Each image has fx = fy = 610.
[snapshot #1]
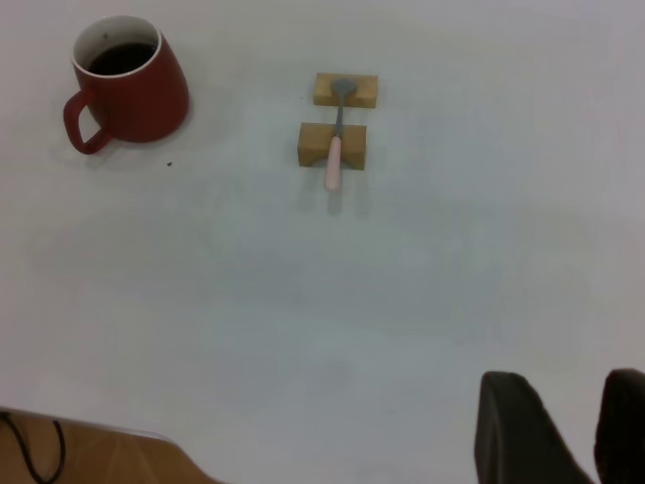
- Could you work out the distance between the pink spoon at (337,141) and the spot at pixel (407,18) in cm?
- 20.2 centimetres.
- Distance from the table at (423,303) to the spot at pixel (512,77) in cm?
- 26.6 centimetres.
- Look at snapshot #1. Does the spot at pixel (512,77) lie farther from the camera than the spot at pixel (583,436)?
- Yes.
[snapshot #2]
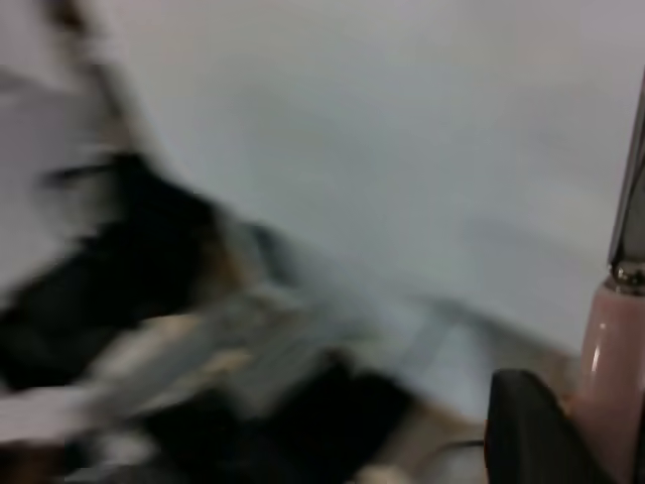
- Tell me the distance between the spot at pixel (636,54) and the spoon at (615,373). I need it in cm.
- 21.3 centimetres.
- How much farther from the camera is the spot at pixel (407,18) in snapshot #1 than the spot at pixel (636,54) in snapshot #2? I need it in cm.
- 39.1 centimetres.
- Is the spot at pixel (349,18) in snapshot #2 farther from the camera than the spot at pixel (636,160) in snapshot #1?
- No.
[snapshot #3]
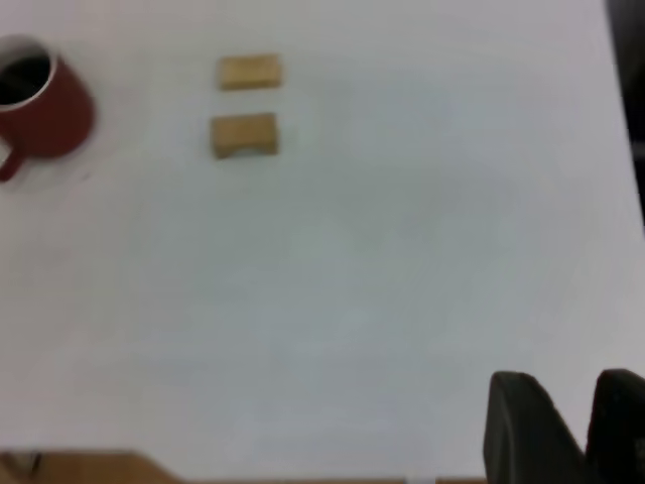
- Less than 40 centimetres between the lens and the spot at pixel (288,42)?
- No.
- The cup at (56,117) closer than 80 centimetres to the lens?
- Yes.
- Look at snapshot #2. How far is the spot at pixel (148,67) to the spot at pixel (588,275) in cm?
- 48.1 centimetres.
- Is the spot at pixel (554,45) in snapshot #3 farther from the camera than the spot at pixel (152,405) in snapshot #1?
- Yes.
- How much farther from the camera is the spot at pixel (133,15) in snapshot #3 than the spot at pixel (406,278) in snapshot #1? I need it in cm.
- 13.2 centimetres.
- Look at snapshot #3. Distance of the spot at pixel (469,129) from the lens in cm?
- 58.9 centimetres.
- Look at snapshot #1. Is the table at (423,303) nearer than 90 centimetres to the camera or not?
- Yes.
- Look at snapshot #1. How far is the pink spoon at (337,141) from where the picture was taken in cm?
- 54.7 centimetres.
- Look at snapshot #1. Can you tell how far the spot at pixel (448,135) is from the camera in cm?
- 58.0 centimetres.
